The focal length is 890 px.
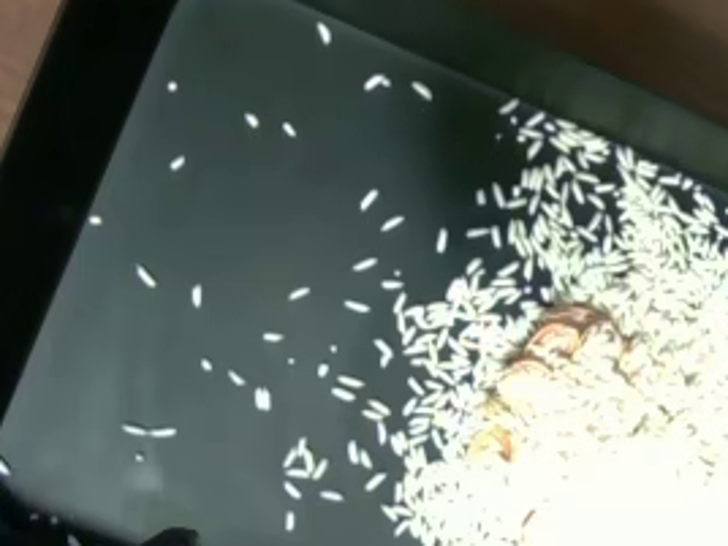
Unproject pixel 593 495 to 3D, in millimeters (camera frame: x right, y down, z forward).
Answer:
(67, 65, 251)

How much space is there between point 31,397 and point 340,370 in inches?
3.33

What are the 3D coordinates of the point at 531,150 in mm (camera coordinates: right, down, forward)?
(48, -35, 248)

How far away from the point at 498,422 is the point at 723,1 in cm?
14.0

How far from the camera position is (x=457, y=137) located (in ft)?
0.817

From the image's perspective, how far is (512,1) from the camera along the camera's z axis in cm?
24.8

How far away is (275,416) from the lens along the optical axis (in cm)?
25.8

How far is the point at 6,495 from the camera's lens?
10.42 inches

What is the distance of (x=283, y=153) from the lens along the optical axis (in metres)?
0.252

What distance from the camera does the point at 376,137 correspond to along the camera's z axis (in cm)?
25.0

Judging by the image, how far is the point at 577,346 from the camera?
24.8 cm

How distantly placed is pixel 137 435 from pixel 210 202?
0.225 feet

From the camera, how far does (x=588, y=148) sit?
0.247 meters

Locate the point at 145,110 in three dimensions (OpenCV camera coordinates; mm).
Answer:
(-58, -45, 253)

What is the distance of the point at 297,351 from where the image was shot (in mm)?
256

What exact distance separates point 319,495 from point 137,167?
10.5 cm

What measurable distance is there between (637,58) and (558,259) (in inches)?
2.49

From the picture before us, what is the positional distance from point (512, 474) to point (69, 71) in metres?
0.158
